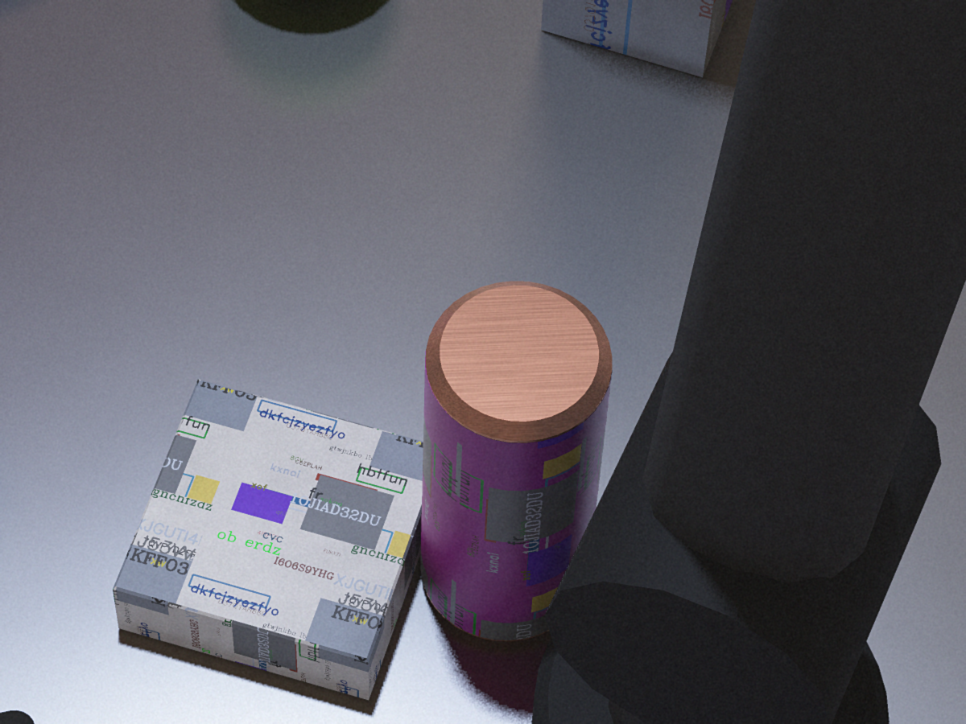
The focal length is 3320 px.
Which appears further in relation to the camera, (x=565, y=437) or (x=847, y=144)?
(x=565, y=437)

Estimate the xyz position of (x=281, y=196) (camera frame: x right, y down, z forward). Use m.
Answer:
(-0.068, -0.056, 1.122)

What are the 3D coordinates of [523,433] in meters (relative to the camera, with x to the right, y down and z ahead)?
(0.011, 0.020, 0.925)

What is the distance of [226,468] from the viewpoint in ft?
3.395

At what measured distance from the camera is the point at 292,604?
101.1 centimetres

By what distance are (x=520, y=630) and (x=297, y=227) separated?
0.566 feet

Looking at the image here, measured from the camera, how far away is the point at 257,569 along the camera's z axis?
1017 millimetres

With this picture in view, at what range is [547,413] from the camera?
92.6 cm

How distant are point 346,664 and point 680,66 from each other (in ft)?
0.868

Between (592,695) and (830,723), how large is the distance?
0.436ft

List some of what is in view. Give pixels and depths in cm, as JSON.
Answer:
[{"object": "can", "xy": [509, 453], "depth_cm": 93.1}]

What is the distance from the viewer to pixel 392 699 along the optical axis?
3.368 ft

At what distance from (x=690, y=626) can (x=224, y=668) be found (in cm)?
22.1

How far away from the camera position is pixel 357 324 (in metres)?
1.096

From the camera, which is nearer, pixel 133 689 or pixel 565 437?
pixel 565 437

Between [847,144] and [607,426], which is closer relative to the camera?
[847,144]

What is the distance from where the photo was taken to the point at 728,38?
1161mm

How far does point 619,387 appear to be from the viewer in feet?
3.565
